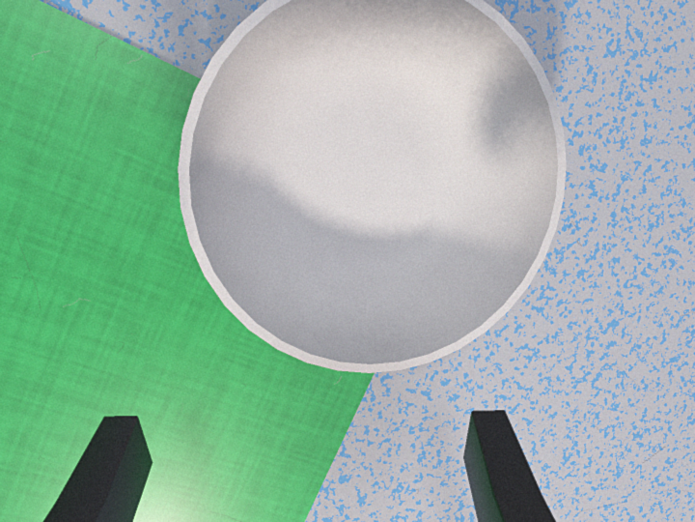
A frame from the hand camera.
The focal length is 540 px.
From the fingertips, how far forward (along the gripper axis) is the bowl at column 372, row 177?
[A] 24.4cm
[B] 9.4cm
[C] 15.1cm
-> B
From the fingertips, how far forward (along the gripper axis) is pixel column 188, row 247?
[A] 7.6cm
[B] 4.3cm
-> A
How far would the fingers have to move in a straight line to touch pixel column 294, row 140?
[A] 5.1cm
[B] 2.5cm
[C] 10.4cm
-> C
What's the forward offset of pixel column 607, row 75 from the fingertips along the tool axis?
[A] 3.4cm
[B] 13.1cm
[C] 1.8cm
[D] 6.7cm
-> B
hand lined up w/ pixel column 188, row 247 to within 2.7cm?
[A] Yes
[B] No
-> B
